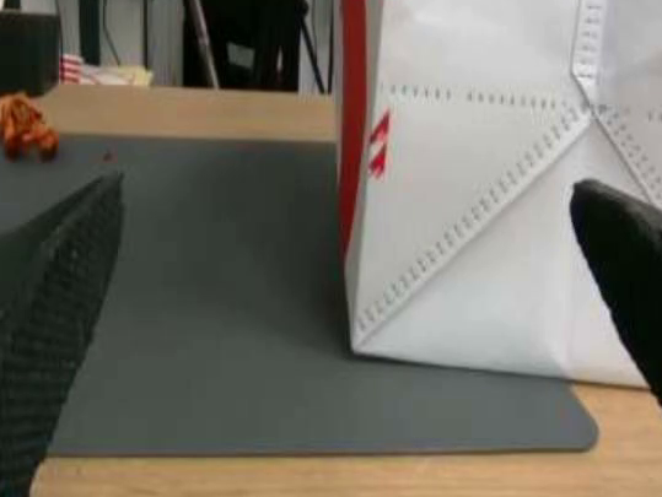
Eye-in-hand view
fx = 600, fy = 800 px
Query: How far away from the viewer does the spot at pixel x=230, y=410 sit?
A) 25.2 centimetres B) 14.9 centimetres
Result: A
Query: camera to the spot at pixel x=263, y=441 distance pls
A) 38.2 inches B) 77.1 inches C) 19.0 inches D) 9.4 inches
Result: D
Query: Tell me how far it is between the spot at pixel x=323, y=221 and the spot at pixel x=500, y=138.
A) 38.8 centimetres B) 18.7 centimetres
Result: B
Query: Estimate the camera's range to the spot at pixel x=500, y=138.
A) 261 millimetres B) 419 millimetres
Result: A
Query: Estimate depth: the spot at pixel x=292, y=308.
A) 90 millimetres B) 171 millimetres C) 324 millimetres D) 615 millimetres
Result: C
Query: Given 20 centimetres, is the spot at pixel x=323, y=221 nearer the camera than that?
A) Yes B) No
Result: B
